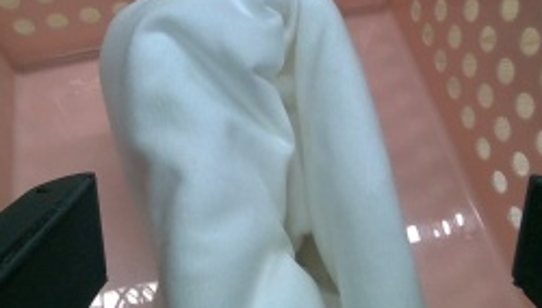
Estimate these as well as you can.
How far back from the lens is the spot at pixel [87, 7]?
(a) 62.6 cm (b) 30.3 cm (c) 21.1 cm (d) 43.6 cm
c
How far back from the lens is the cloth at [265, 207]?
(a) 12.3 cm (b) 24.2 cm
a
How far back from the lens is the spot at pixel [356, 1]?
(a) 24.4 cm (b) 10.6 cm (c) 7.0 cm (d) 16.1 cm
a
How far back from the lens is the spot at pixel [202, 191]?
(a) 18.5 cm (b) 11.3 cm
b
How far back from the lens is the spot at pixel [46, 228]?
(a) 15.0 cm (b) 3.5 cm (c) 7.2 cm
c
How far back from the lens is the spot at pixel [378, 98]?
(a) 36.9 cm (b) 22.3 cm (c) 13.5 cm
b
